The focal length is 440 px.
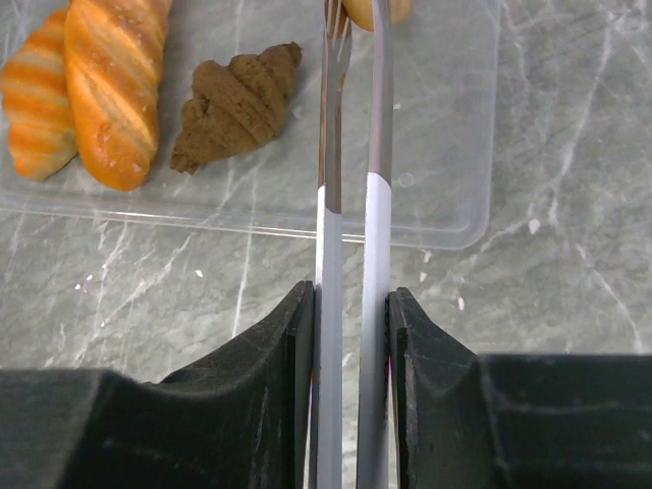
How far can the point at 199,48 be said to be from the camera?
36.9 centimetres

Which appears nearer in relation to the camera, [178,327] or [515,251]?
[515,251]

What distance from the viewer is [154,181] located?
353 mm

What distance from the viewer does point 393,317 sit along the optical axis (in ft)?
0.393

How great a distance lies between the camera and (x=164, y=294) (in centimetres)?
33.4

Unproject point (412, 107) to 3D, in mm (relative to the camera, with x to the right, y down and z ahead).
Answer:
(65, -104, 328)

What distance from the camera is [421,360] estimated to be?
0.271 ft

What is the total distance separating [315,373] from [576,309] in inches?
8.98

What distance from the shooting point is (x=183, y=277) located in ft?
1.097

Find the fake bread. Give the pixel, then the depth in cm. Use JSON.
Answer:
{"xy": [112, 82], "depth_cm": 31.4}

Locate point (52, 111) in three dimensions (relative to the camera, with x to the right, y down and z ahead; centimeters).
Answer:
(-19.1, -9.4, 33.0)

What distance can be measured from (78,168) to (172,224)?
0.307 feet

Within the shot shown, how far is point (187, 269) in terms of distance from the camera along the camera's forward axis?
335mm

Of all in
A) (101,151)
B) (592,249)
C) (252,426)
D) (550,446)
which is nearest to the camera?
(550,446)

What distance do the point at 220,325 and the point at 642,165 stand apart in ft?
1.054

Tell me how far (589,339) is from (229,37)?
0.354 meters

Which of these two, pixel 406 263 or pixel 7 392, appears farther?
pixel 406 263

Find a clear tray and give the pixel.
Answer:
(443,153)

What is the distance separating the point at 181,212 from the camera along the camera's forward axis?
0.344 meters
